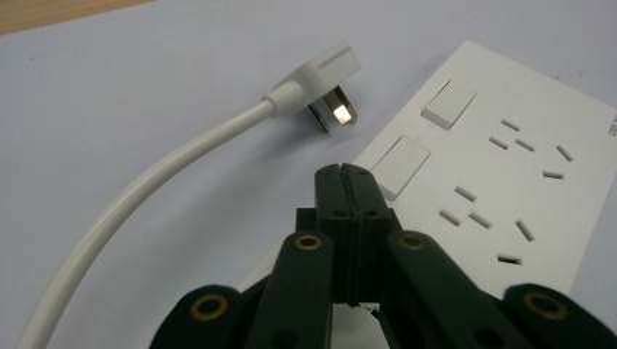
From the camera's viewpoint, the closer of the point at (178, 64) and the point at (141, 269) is the point at (141, 269).
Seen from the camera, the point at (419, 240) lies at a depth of 0.072 meters.
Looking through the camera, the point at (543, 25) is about 0.212 meters away.
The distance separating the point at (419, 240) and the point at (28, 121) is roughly 0.204 meters.
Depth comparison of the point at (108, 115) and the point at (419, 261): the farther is the point at (108, 115).
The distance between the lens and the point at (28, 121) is 0.168 meters.
